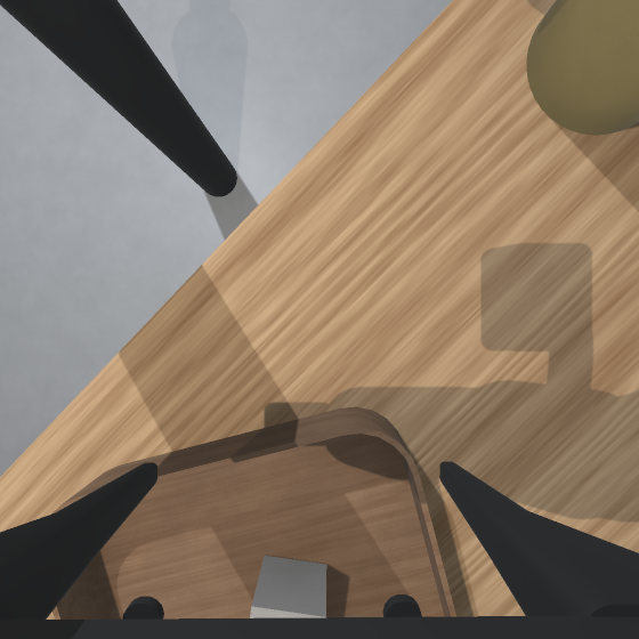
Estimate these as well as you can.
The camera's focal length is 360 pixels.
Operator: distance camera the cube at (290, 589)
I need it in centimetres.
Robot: About 18.2 centimeters.
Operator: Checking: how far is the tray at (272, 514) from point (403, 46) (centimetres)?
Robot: About 100.1 centimeters.
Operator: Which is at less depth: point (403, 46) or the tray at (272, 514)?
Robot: The tray at (272, 514).
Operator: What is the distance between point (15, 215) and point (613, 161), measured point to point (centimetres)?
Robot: About 114.3 centimeters.
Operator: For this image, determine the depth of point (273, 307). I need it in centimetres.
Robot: About 20.1 centimeters.
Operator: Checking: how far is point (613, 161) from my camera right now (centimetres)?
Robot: About 19.3 centimeters.
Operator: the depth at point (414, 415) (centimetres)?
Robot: About 20.2 centimeters.
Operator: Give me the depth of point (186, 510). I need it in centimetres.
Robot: About 20.5 centimeters.
